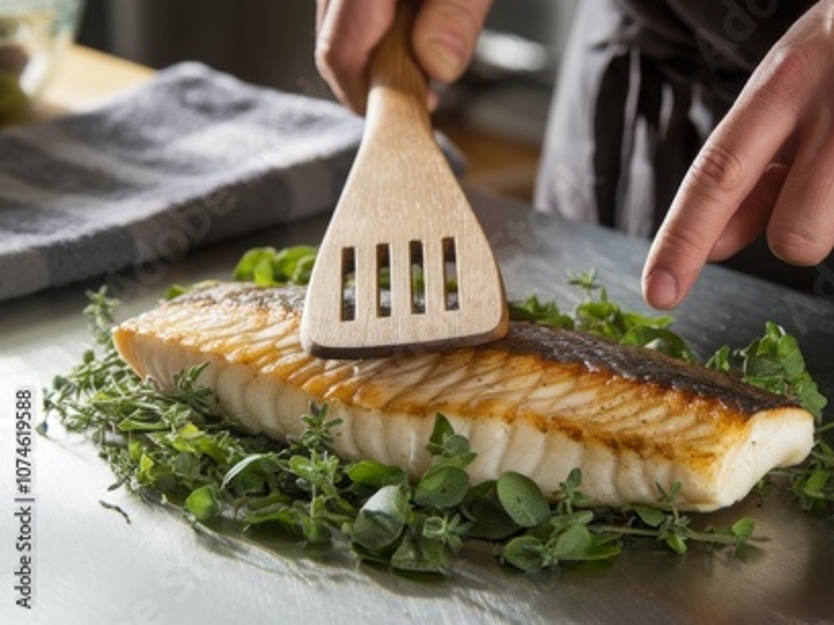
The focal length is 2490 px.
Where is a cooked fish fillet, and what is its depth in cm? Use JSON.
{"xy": [483, 401], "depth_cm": 81.9}
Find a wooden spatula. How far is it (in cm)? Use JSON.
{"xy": [401, 235], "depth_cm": 87.1}
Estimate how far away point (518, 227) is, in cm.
107.7
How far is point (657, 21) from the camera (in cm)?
110.3
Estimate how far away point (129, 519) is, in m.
0.802
